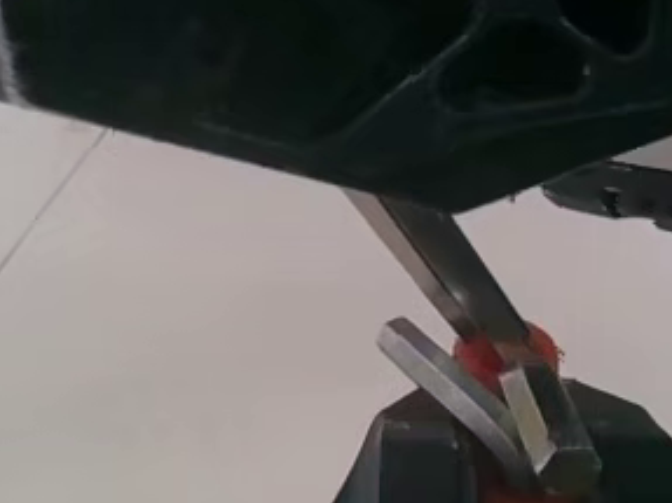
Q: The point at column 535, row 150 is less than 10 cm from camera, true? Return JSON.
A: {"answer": true}
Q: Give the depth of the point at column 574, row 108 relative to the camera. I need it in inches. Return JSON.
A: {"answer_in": 2.7}
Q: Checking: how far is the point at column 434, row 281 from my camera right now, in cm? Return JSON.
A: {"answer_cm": 8.3}
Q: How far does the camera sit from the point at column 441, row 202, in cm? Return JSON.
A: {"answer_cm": 6.9}
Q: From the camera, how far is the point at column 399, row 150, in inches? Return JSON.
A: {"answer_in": 2.6}
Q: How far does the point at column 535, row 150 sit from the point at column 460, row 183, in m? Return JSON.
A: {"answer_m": 0.006}
